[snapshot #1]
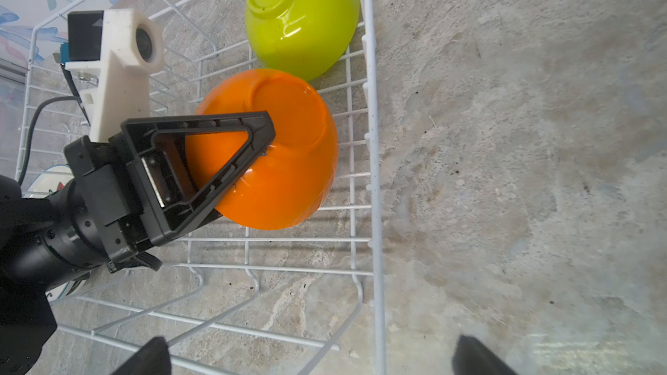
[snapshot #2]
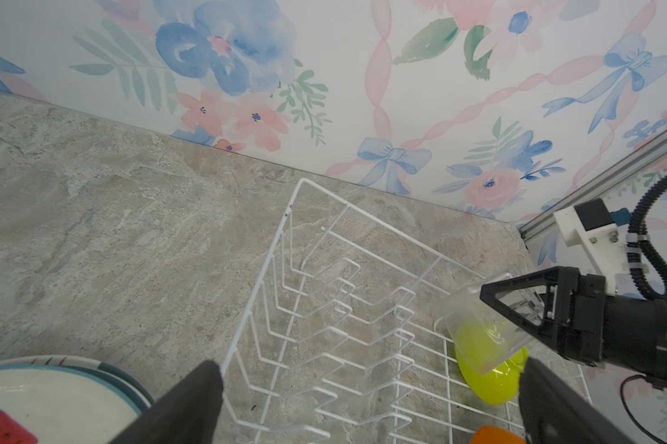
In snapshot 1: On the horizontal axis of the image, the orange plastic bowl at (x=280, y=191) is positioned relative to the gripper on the left.
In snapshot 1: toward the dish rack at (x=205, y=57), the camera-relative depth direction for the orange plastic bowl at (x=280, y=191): farther
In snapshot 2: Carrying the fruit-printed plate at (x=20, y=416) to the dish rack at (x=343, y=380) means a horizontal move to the right in the frame.
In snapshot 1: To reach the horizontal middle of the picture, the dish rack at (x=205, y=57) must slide right.
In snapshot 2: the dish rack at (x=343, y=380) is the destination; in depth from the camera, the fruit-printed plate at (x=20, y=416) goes farther
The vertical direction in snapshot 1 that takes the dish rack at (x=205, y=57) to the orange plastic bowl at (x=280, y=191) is down.
